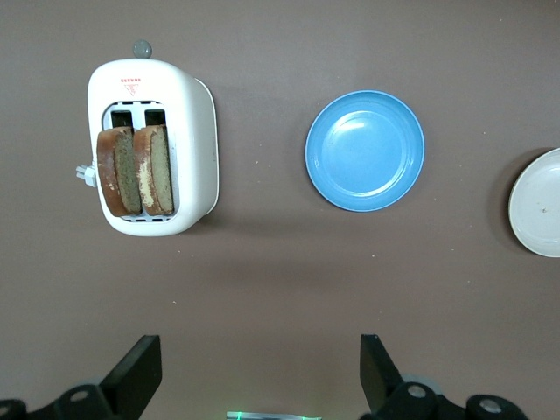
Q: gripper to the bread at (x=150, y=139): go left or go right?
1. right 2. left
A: 2. left
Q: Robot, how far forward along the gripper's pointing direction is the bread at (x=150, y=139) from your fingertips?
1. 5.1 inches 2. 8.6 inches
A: 2. 8.6 inches
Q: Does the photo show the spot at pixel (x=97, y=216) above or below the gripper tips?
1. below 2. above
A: 2. above
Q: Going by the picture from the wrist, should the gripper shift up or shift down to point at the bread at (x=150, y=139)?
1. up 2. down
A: 1. up
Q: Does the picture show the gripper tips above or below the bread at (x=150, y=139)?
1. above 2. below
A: 2. below
